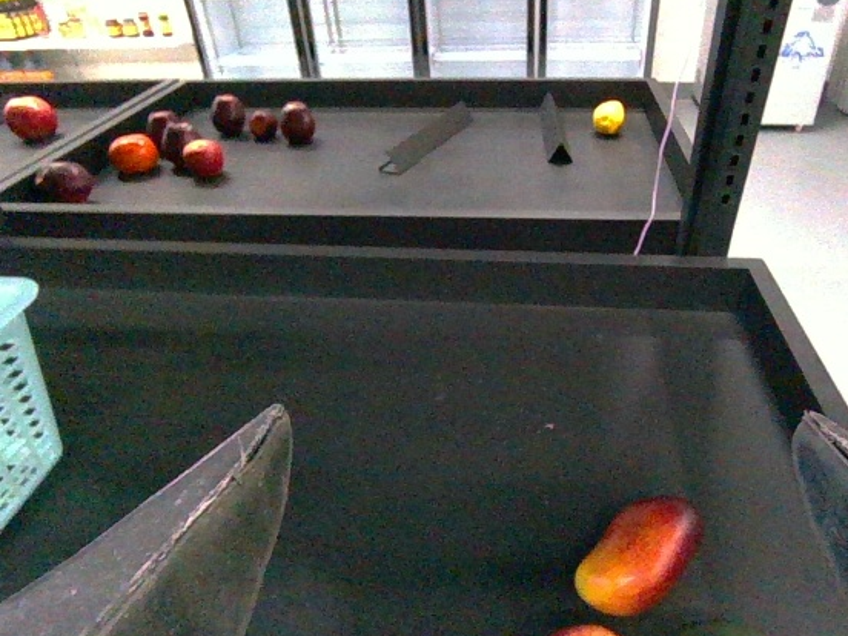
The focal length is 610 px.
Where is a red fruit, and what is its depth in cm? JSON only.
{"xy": [650, 541], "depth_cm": 46.8}
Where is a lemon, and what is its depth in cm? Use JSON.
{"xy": [609, 114], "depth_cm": 130.8}
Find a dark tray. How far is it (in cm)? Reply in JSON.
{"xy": [483, 403], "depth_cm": 66.9}
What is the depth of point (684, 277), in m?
0.783
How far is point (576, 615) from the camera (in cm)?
46.5
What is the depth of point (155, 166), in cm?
120.8
